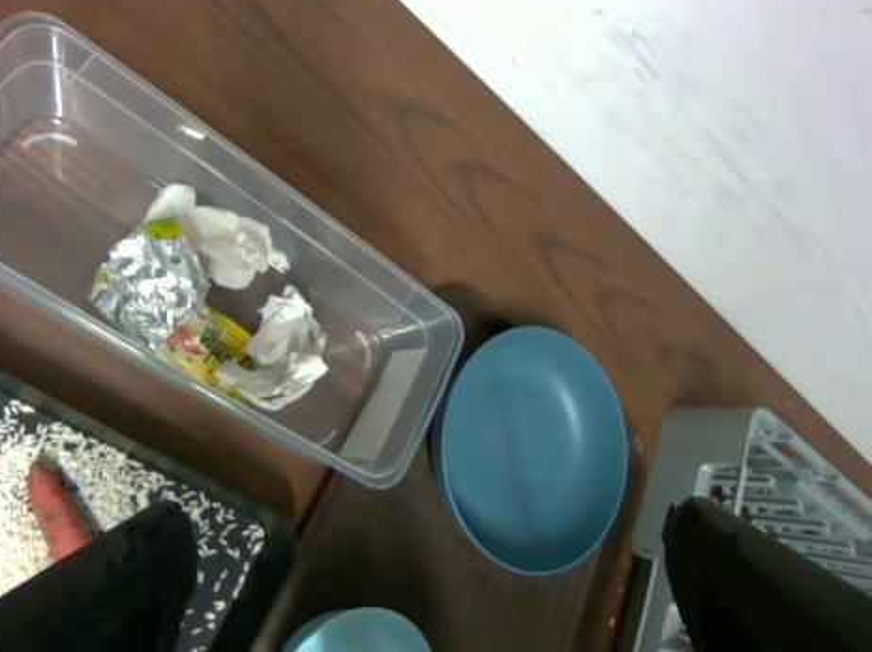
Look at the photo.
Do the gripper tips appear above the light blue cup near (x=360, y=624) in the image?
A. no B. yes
B. yes
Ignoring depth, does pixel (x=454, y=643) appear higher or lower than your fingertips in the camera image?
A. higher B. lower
B. lower
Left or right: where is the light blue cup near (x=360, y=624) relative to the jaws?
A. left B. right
A. left
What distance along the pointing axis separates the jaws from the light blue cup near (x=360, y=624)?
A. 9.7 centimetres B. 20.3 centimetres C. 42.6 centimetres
B. 20.3 centimetres
